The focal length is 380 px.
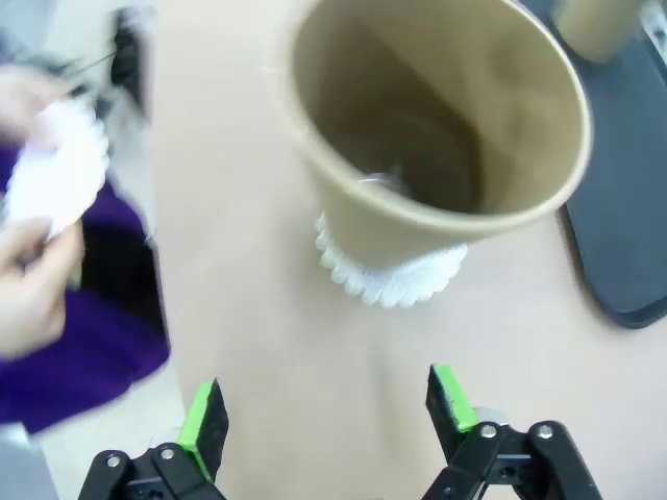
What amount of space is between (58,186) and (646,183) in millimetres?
452

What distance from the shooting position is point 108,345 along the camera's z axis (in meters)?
0.368

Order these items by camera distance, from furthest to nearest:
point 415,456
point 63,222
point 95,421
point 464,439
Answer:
point 95,421
point 415,456
point 63,222
point 464,439

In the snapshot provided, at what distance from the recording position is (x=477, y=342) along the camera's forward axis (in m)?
0.231

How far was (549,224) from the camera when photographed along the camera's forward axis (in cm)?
24.5

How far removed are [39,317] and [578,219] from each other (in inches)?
14.21

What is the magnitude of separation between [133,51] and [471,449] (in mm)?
1274

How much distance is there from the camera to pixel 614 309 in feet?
0.751

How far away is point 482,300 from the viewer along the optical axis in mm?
235

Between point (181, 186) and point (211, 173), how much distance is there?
0.023 m

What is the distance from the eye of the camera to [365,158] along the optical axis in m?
0.209

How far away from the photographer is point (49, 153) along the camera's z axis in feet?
0.571

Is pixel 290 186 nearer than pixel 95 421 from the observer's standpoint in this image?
Yes

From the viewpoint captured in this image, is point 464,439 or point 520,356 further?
point 520,356

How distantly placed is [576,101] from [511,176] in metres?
0.045

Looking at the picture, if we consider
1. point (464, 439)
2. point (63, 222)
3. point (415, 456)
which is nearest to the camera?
point (464, 439)

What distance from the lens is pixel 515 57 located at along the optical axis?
4.20 inches

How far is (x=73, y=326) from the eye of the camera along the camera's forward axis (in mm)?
315

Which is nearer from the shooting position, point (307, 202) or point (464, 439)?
point (464, 439)

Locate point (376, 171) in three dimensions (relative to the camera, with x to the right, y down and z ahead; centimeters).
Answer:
(2.6, -4.8, 21.4)

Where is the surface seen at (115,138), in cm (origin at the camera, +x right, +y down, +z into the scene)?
(-78.8, -42.4, 117.1)

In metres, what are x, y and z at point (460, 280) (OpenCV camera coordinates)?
(0.084, 0.017, 0.237)

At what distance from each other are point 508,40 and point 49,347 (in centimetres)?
40.3
